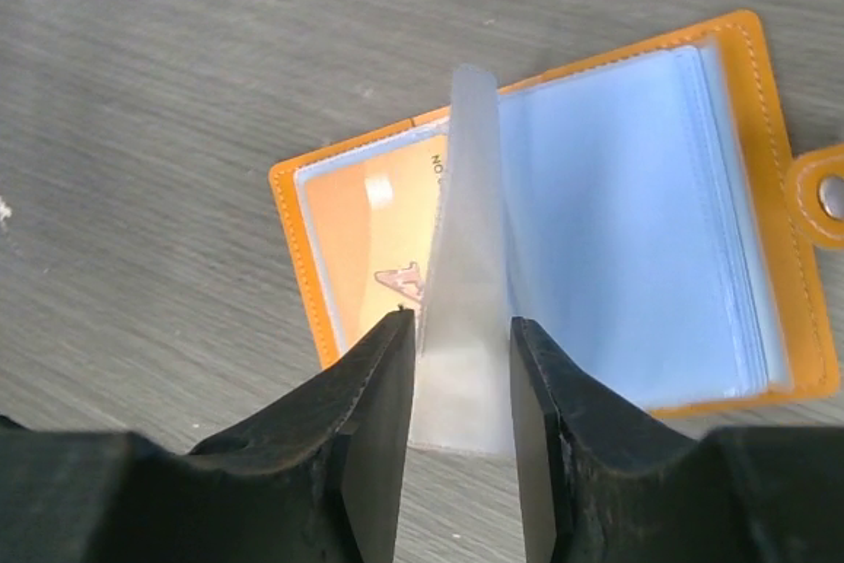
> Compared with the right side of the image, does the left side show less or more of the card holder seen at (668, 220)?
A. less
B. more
A
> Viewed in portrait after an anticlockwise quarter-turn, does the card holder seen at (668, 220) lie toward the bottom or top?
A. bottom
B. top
B
